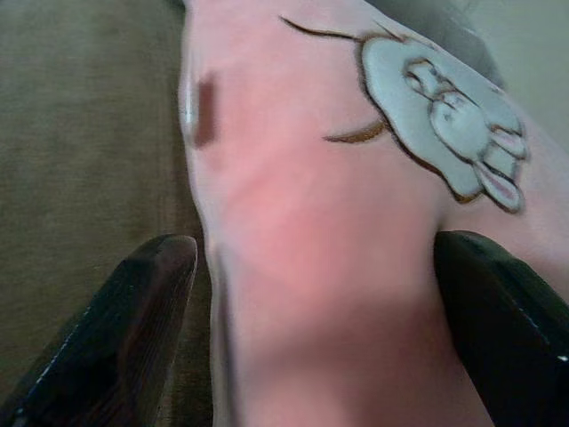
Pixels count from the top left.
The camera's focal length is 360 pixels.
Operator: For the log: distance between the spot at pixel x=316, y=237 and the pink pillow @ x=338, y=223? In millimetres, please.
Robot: 7 mm.
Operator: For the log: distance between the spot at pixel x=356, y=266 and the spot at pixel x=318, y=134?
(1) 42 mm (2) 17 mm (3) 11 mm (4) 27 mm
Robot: (1) 42 mm
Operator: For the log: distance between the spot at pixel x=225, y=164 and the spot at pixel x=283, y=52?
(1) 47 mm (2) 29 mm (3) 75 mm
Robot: (1) 47 mm
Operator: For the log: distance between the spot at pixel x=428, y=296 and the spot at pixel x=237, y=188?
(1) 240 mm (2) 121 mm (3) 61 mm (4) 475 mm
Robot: (3) 61 mm
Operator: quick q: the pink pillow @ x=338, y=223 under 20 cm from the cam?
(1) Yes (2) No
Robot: (1) Yes
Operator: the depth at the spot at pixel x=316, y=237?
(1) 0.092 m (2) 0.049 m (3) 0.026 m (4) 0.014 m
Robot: (1) 0.092 m
